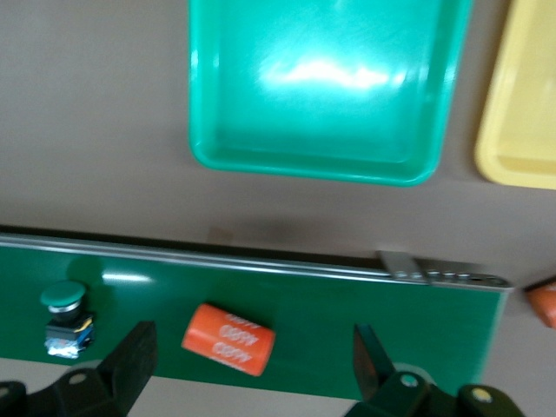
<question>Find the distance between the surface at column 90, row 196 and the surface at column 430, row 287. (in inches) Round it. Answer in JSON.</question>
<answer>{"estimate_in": 15}</answer>
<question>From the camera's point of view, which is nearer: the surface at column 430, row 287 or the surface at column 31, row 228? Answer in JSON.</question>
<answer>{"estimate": "surface at column 430, row 287"}</answer>
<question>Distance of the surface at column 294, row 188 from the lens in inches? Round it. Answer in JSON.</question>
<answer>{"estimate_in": 15}</answer>
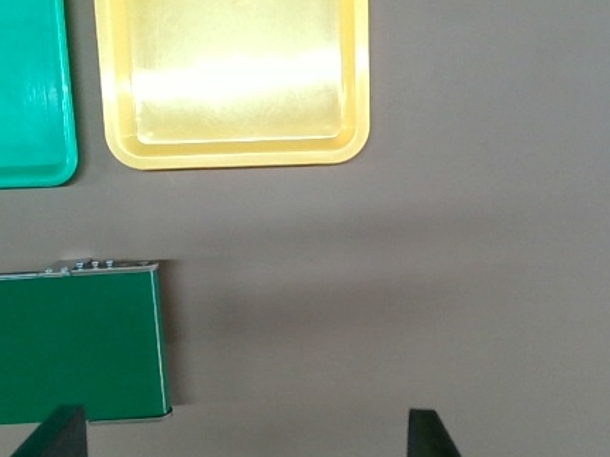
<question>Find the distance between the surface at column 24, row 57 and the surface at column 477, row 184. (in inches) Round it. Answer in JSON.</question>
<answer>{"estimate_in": 19}</answer>
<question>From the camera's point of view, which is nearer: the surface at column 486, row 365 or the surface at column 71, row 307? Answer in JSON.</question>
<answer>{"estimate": "surface at column 71, row 307"}</answer>
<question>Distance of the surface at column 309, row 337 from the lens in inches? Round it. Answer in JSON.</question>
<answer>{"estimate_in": 24}</answer>
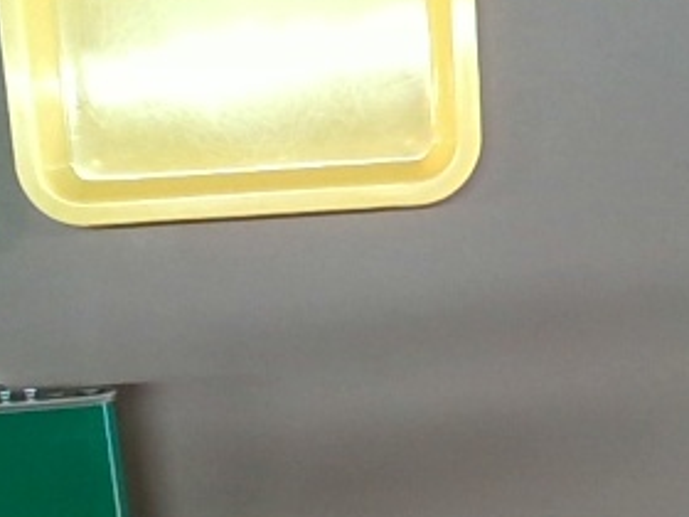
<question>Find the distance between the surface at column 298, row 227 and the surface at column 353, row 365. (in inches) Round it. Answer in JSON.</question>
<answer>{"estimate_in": 4}</answer>
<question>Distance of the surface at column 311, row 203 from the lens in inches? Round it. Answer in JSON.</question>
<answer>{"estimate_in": 22}</answer>
